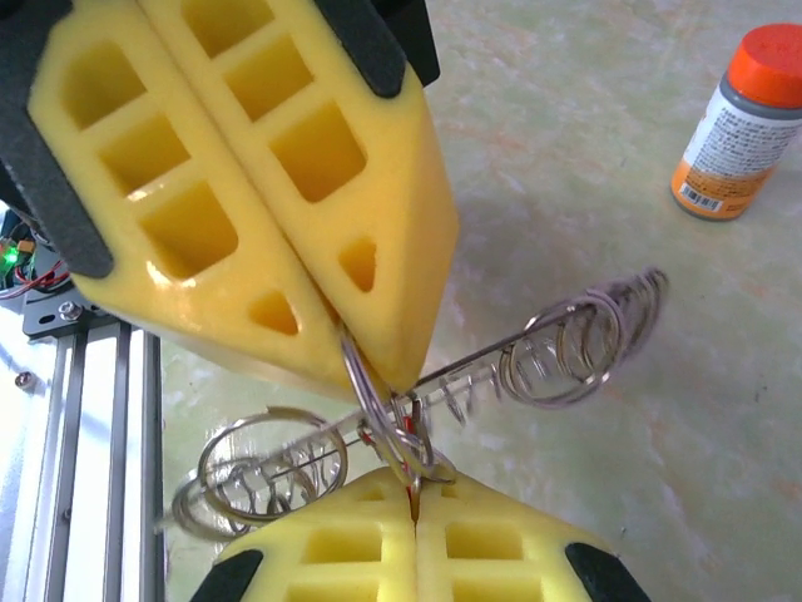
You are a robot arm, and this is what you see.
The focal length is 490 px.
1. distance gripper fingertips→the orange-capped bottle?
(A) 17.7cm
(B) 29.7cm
B
